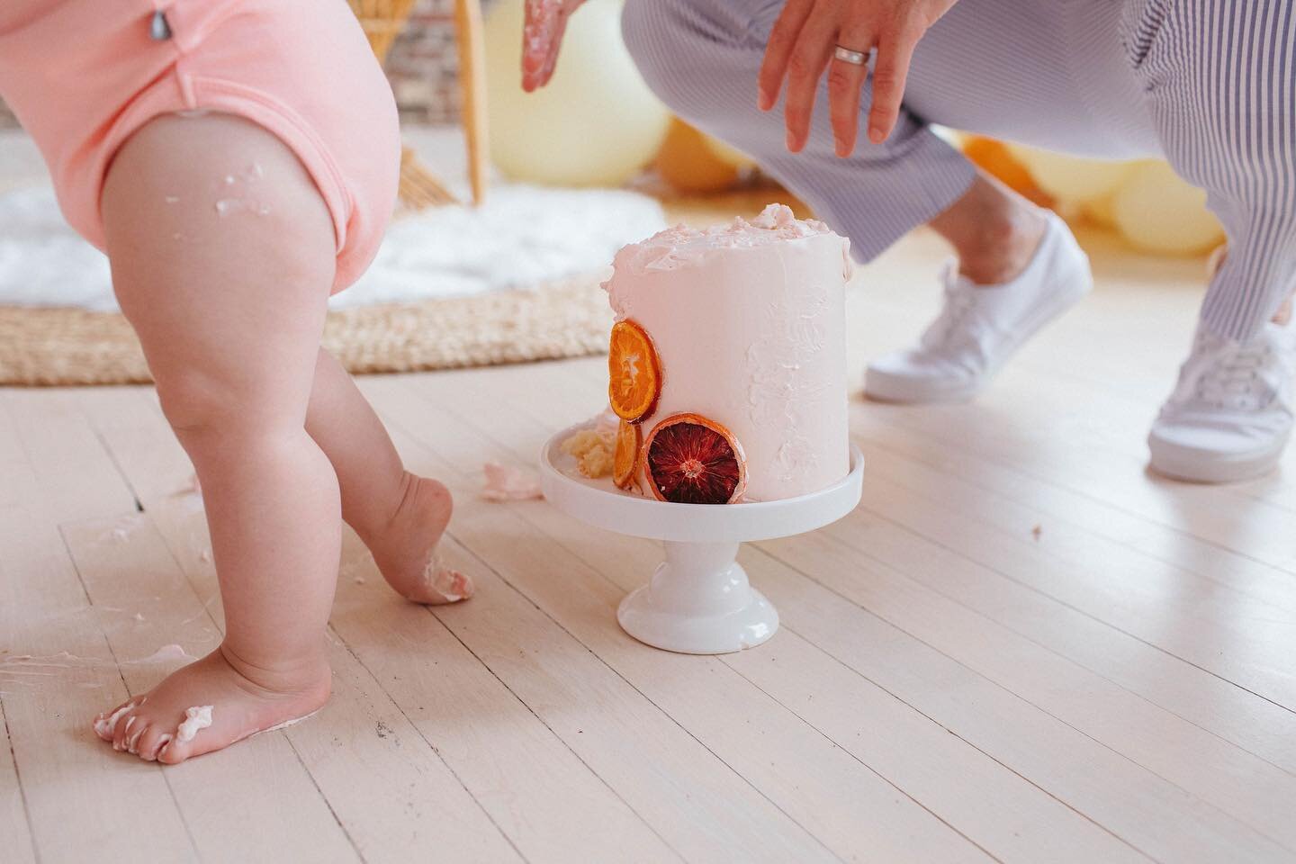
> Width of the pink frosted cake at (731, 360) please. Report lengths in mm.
Just about 134 millimetres.
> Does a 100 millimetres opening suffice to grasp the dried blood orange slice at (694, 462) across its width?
Yes
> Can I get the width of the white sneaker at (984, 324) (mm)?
Maybe 91 millimetres.
